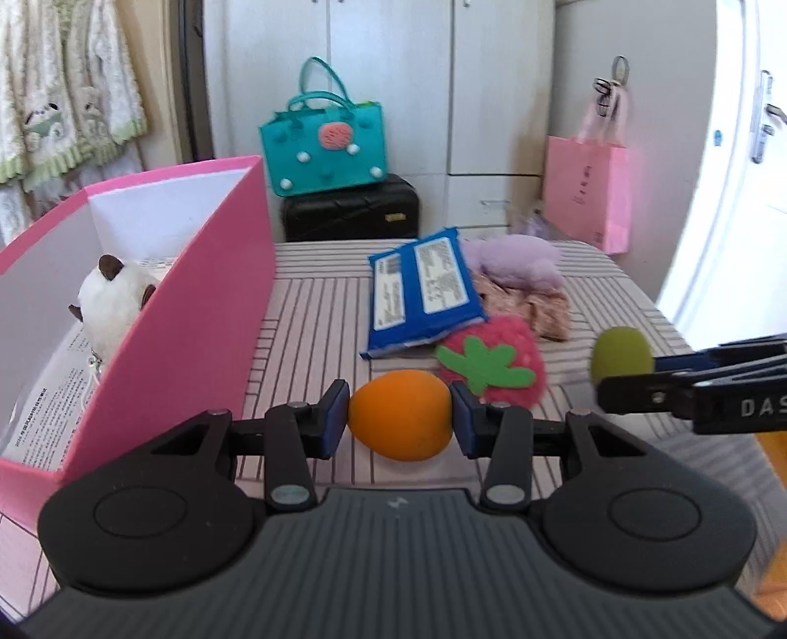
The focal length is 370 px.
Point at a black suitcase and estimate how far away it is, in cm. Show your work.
Location: (383, 209)
Edges: (280, 209), (419, 205)
Apparent span = √((419 − 280)² + (209 − 205)²) = 139 px
Real span ≈ 35.0 cm
Distance = focal length × real span / apparent span = 370 × 35.0 / 139 = 93.2 cm
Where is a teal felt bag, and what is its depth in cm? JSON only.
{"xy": [332, 147], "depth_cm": 79.8}
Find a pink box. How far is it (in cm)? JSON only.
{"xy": [184, 360], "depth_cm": 13.1}
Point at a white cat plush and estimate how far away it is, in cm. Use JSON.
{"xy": [116, 291], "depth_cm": 17.9}
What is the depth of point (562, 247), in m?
0.394
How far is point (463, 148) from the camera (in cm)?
105.5
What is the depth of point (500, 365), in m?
0.196
